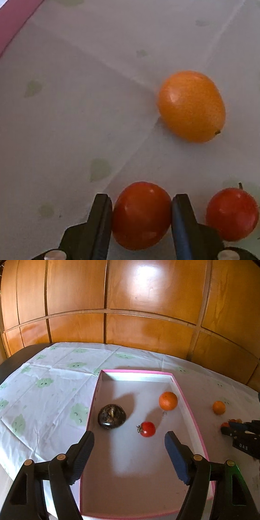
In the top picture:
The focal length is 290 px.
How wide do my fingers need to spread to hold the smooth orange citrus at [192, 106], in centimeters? Roughly 3.4 cm
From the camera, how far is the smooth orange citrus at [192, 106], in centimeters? Roughly 14.1 cm
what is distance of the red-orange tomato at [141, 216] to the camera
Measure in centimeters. Roughly 11.4 cm
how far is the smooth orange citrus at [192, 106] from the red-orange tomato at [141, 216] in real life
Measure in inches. Roughly 2.3 in
